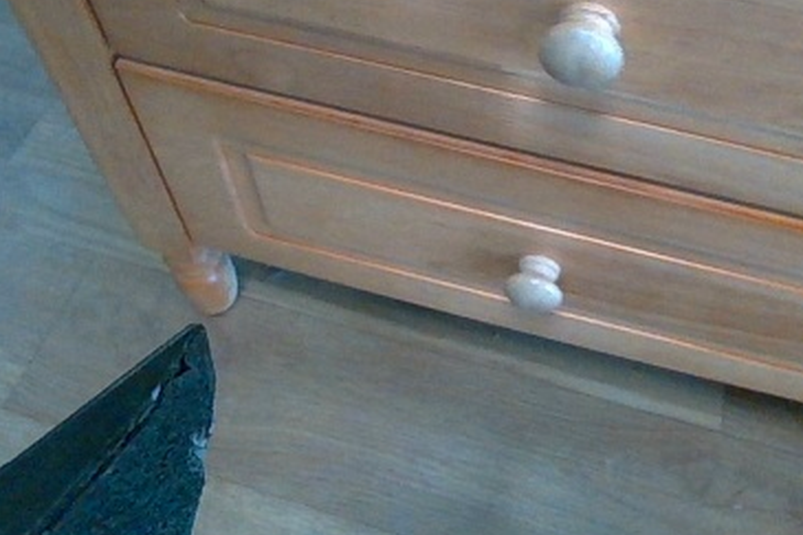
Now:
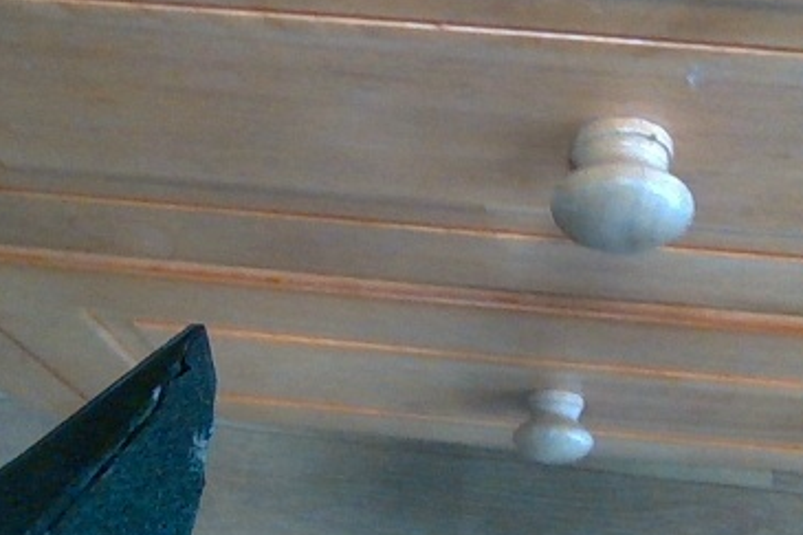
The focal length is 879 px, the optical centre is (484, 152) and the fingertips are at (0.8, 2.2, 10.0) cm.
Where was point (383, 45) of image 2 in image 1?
out of view
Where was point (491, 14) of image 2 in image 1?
out of view
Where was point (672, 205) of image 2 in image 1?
[608, 50]
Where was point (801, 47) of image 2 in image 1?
out of view
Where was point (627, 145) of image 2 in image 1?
[589, 17]
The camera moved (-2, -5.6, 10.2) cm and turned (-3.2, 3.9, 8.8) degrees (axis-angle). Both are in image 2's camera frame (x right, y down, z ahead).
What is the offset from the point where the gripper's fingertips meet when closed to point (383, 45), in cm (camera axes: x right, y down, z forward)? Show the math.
In image 1: out of view, so can't triangulate
Depth ≈ 14.7 cm
Right of the camera = (x - centre x) * depth / focal length = (383 - 484) * 14.7 / 879 = -1.7 cm
Down from the camera = (y - centre y) * depth / focal length = (45 - 152) * 14.7 / 879 = -1.8 cm
Offset = (right, down, depth) - fingertips = (-1.7, -1.8, 14.7) - (0.8, 2.2, 10.0) = (-2.5, -4.0, 4.7) cm
Would the fingertips close on that exact spot? no
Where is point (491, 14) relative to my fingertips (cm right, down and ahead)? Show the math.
In image 1: out of view, so can't triangulate
Depth ≈ 13.9 cm
Right of the camera = (x - centre x) * depth / focal length = (491 - 484) * 13.9 / 879 = 0.1 cm
Down from the camera = (y - centre y) * depth / focal length = (14 - 152) * 13.9 / 879 = -2.2 cm
Offset = (right, down, depth) - fingertips = (0.1, -2.2, 13.9) - (0.8, 2.2, 10.0) = (-0.7, -4.4, 3.9) cm
Would the fingertips close on that exact spot? no
